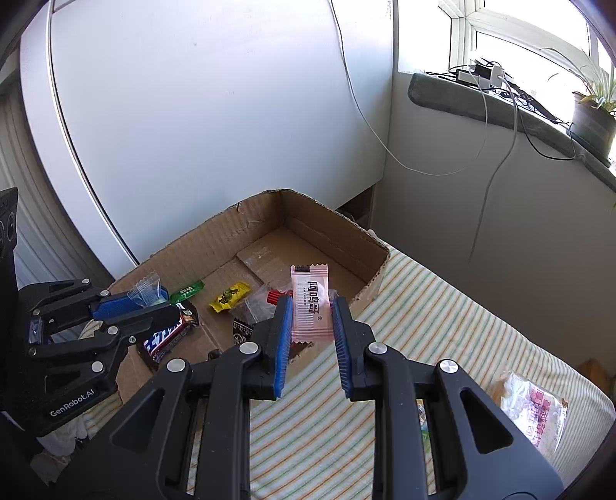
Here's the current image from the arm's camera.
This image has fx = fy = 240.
### Is it pixel (208, 379) or pixel (215, 103) that's closer to the camera? Reply in plain English.
Pixel (208, 379) is closer.

### Is it pixel (143, 95) or pixel (348, 111) that's closer to the camera? Reply in plain English.
Pixel (143, 95) is closer.

### Is it pixel (251, 60) or pixel (301, 89) that's closer to the camera? Reply in plain English.
Pixel (251, 60) is closer.

### How far back from the lens is pixel (434, 356), in inches? Reply in plain English.
Around 7.3 in.

### Say how far pixel (208, 379) is from pixel (251, 60). In inches, please. Reply in plain English.
Straight line: 13.4 in.

